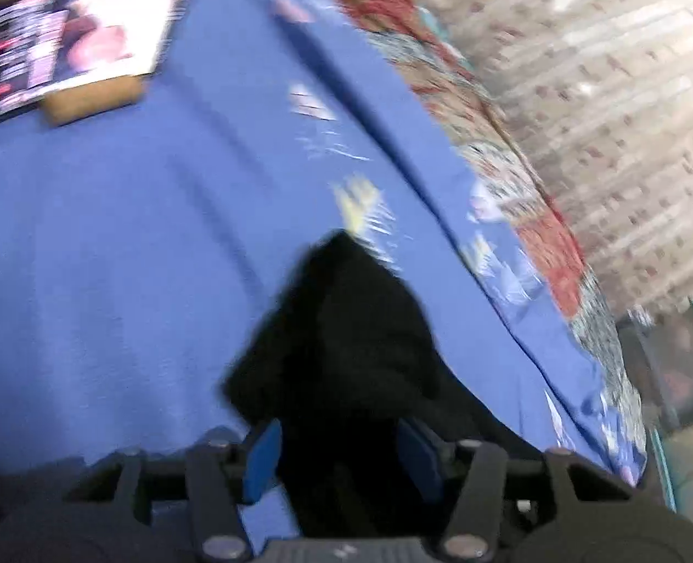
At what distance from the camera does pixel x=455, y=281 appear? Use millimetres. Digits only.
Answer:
521
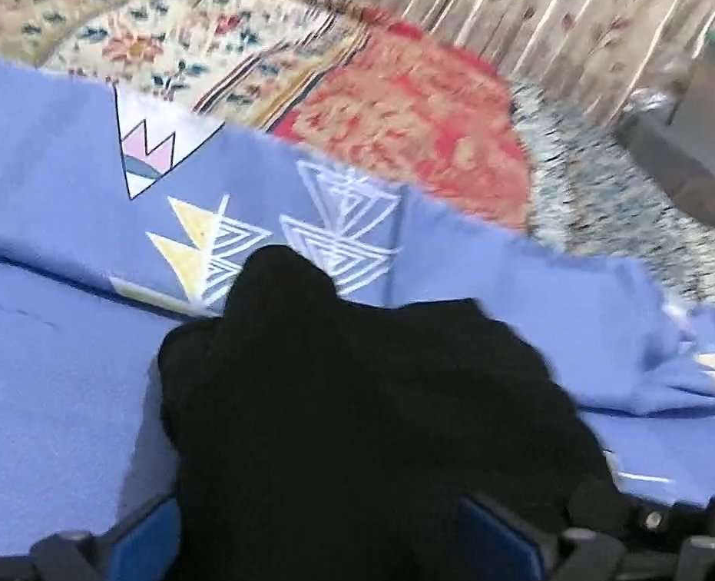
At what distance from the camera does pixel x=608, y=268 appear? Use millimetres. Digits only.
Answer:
490
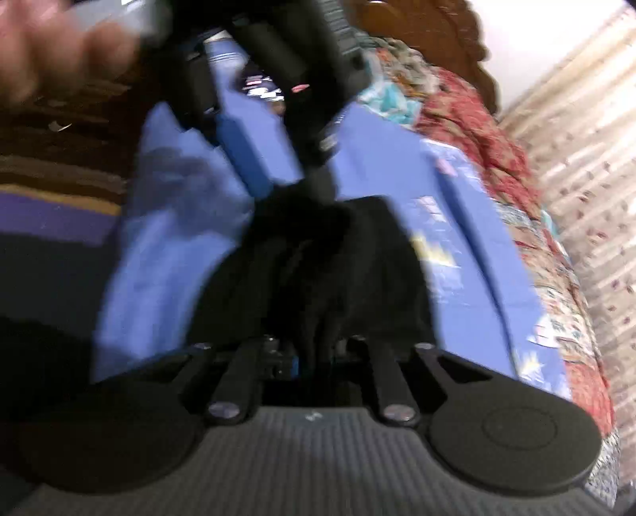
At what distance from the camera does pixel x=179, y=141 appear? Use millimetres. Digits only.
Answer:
199
